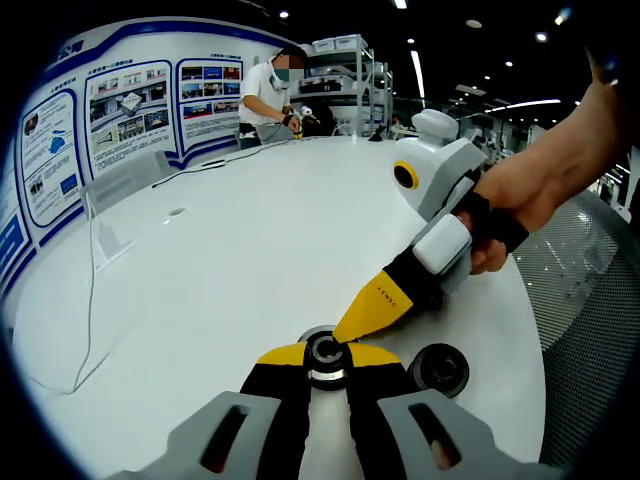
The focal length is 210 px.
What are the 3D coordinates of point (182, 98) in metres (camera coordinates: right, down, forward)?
(-1.428, -1.471, 1.362)

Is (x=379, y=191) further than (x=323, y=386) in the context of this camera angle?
Yes

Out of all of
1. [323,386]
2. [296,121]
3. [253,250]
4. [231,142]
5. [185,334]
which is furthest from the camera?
[231,142]

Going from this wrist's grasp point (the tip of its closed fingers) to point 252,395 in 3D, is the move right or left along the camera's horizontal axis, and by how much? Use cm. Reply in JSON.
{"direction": "left", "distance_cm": 3.0}

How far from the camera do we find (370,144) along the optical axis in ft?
3.578

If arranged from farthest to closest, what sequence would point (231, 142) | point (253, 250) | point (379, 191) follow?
point (231, 142), point (379, 191), point (253, 250)

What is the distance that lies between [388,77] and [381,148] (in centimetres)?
303.9

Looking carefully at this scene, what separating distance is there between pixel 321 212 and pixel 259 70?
4.667 ft

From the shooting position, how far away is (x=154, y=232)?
0.299 metres

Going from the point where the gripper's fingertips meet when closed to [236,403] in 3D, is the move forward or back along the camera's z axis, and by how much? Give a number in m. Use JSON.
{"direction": "back", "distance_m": 0.063}

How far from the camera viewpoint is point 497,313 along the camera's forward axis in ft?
0.486

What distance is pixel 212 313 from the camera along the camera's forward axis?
0.165 metres

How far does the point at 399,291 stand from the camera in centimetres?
11.7

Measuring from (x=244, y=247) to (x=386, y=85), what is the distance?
379.6cm

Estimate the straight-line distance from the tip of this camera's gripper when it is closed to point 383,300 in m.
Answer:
0.040

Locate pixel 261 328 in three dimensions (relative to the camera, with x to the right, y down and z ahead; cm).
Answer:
(-5.1, 6.6, 15.6)

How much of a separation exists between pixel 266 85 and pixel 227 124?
1214 millimetres

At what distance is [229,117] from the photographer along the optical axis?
2009 mm

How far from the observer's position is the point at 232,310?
16.9 centimetres

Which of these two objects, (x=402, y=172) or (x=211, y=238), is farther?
(x=211, y=238)

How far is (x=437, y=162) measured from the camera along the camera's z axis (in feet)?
0.426

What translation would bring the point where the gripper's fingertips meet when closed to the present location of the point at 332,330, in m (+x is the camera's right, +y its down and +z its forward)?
(0.001, -0.002, 0.019)

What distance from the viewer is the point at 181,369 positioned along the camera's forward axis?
0.115 meters

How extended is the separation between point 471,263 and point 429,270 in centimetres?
4.8

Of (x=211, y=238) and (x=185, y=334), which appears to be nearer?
(x=185, y=334)

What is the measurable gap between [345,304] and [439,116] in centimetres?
18.0

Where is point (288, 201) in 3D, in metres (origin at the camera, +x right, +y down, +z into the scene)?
(-0.067, -0.080, 0.370)
